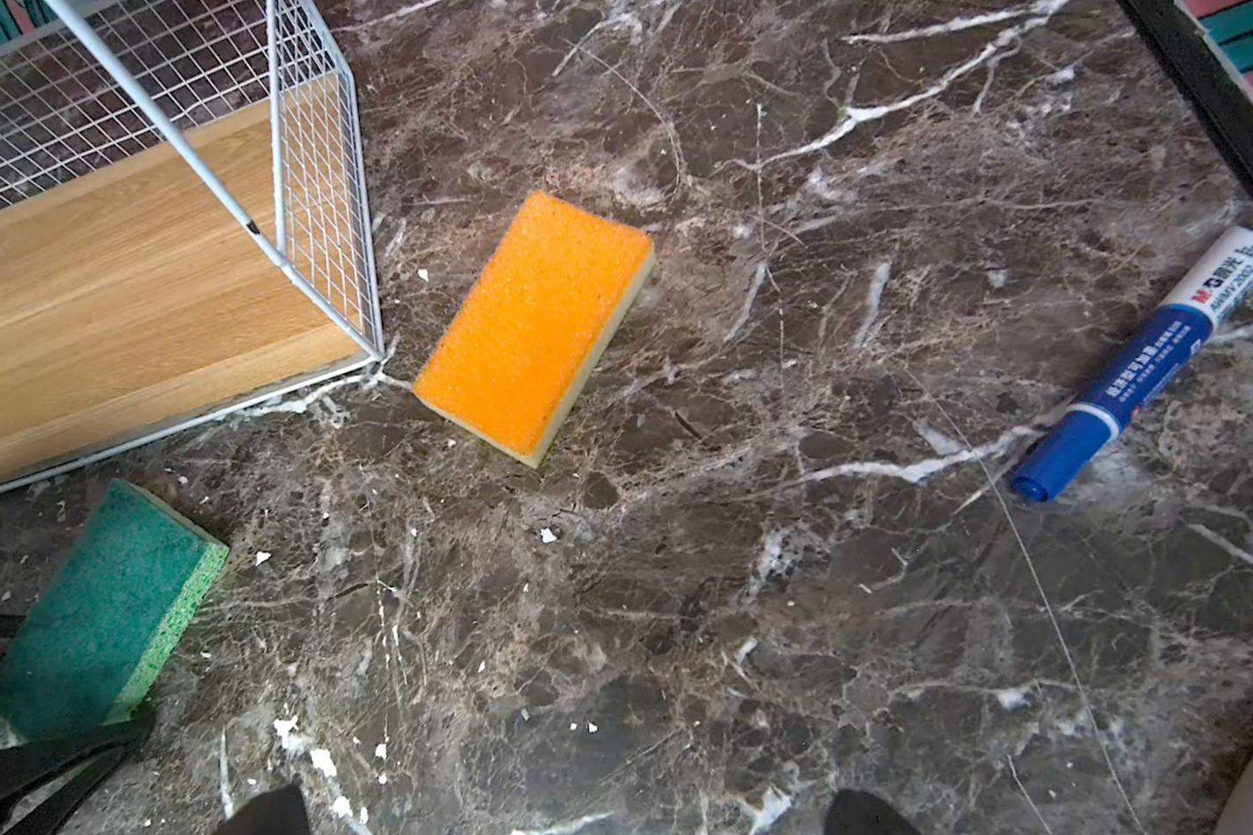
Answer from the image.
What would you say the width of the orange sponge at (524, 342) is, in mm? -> Best guess: 72 millimeters.
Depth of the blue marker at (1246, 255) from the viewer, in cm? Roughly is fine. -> 22 centimeters.
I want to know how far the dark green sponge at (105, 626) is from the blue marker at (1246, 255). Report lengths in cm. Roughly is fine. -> Around 50 centimeters, point to point.
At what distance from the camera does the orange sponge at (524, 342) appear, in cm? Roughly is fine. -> About 28 centimeters from the camera.
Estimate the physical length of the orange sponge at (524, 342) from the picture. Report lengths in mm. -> It's 115 millimeters long.
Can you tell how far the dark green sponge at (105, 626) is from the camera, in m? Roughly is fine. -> It's roughly 0.29 meters from the lens.
